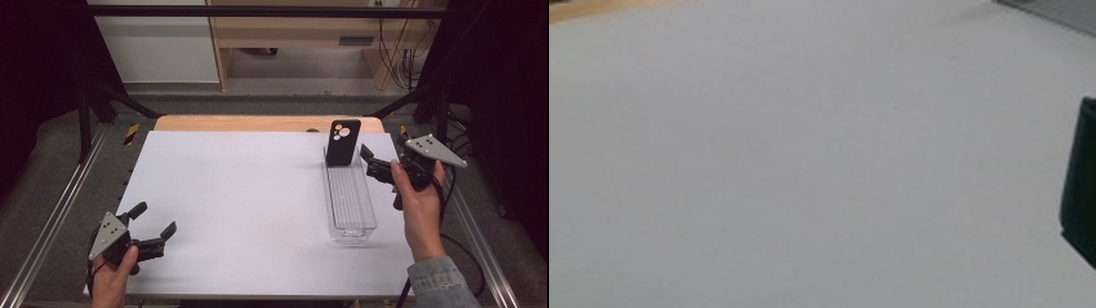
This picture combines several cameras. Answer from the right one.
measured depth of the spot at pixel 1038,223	28 centimeters
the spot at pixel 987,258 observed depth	25 centimeters
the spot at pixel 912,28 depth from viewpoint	45 centimeters
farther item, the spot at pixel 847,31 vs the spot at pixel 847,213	the spot at pixel 847,31
